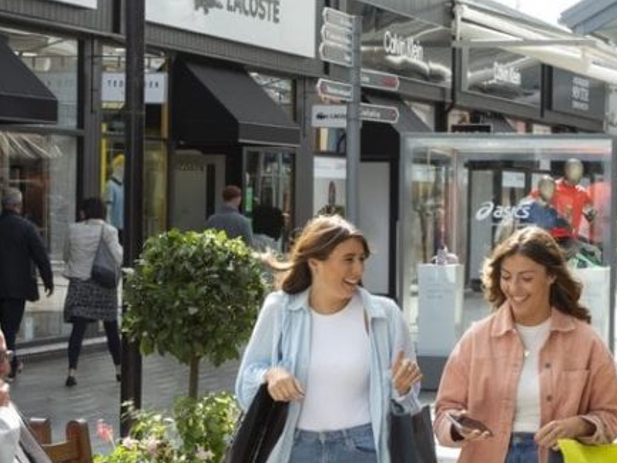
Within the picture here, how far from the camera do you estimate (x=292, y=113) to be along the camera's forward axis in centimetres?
2517

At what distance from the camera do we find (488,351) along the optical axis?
5.66 m

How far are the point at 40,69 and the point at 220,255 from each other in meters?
10.6

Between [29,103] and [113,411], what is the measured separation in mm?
3584

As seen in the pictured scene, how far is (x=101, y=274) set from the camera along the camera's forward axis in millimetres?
17119

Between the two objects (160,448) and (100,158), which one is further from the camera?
(100,158)

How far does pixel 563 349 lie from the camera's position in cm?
561

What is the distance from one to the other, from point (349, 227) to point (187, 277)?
288 centimetres

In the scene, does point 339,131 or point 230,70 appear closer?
point 230,70

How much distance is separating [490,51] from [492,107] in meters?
1.18

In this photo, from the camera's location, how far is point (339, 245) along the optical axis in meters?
5.68

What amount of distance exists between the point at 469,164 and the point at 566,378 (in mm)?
11869

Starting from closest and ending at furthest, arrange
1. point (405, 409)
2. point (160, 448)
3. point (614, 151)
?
point (405, 409) < point (160, 448) < point (614, 151)

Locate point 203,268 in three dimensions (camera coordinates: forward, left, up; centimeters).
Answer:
(855, 49, -17)

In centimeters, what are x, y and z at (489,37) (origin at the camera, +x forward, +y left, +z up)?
(2832, -282, 303)

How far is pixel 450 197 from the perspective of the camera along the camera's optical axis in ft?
56.9

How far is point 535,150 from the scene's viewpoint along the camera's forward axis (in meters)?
17.0

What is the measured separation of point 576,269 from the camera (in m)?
16.7

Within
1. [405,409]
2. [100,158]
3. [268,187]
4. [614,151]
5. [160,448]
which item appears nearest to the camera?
[405,409]

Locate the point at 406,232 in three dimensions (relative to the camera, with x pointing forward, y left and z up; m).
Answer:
(17.06, -0.92, -0.01)

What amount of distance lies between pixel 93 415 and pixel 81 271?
3.05 metres

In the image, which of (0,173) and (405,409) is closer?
(405,409)

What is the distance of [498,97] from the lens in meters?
34.4
